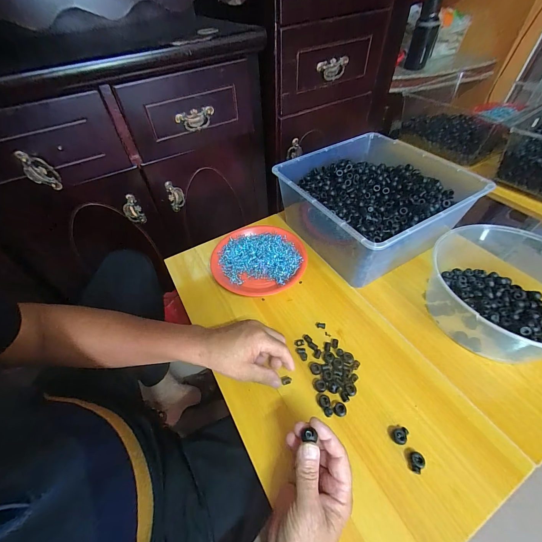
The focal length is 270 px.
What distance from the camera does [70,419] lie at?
0.918 ft

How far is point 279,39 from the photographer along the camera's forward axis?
560 mm

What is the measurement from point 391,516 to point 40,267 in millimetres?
826

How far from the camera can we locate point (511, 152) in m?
0.729

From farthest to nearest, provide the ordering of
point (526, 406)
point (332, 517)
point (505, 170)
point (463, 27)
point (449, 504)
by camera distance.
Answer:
point (463, 27) > point (505, 170) > point (526, 406) > point (449, 504) > point (332, 517)

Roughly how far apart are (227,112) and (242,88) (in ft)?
0.202

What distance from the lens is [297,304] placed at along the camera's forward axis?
51.4 centimetres

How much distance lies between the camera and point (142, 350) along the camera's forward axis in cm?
36.0

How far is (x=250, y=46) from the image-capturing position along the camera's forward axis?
541 mm

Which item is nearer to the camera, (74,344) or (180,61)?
(74,344)

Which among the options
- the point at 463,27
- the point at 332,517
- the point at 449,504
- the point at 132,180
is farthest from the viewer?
the point at 463,27

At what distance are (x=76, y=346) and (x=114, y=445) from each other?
132mm

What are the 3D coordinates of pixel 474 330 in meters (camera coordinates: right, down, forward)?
(0.336, 0.097, 0.467)

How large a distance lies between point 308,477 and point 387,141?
2.277 ft

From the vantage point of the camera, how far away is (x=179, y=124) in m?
0.583

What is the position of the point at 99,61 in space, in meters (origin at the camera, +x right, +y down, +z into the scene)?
(-0.295, -0.359, 0.431)

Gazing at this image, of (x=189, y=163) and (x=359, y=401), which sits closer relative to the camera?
(x=359, y=401)

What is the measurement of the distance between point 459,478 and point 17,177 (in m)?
0.856

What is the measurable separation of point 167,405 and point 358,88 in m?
1.011

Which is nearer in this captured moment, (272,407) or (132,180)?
(272,407)

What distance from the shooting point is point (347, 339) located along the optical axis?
458 millimetres

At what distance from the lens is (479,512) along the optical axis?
322 millimetres

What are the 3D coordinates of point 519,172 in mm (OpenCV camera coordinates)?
(633, -253, 707)
